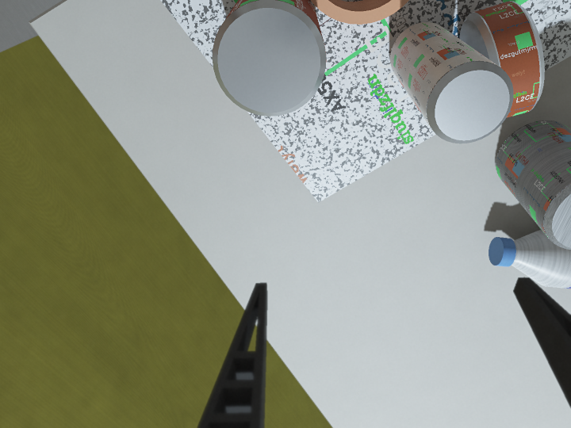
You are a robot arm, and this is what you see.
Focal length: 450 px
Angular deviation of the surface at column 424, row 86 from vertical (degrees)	0 deg
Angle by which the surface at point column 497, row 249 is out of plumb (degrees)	0 deg
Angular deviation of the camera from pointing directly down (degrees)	33 deg
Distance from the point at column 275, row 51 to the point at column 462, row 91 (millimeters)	118 mm
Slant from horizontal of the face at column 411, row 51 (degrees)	90 deg
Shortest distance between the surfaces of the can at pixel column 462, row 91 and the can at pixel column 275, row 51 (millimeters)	64 mm
